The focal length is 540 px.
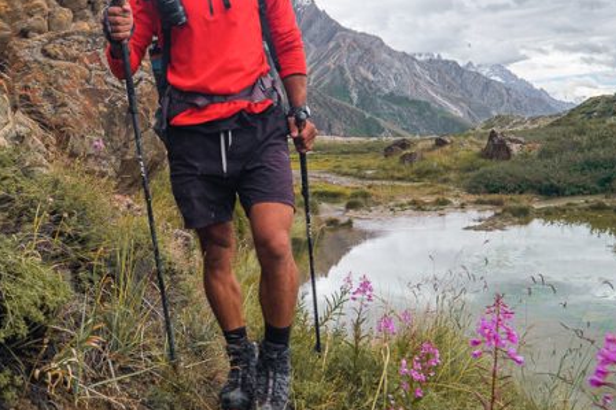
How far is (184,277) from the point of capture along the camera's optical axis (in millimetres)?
5511

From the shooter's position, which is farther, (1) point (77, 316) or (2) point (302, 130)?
(2) point (302, 130)

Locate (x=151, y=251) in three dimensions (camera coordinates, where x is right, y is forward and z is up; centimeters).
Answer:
(-155, 509, -45)

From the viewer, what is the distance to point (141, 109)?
8442 mm

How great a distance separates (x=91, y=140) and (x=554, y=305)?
8.52 metres

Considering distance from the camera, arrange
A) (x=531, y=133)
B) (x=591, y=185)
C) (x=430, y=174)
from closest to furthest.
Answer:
(x=591, y=185) → (x=430, y=174) → (x=531, y=133)

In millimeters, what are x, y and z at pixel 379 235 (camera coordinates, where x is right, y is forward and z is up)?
(2193, 20552, -1005)

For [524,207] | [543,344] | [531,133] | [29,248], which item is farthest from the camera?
[531,133]

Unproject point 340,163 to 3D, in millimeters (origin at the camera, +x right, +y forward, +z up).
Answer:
(3038, 68886, 5217)

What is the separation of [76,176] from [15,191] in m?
1.59

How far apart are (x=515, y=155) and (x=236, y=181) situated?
43161mm

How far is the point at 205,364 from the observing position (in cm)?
454

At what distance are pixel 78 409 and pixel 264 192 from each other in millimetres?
1969

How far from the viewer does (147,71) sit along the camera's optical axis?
9234 mm

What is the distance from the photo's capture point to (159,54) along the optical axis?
4.20 m

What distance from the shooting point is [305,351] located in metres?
5.08

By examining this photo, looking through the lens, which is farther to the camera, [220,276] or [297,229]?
[297,229]

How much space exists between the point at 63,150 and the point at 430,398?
5.08 meters

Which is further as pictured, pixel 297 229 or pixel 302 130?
pixel 297 229

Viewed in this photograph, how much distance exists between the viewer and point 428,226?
2270 centimetres

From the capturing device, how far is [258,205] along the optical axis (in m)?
4.06

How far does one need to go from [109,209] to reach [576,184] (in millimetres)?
32099

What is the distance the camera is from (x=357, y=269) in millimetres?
14444
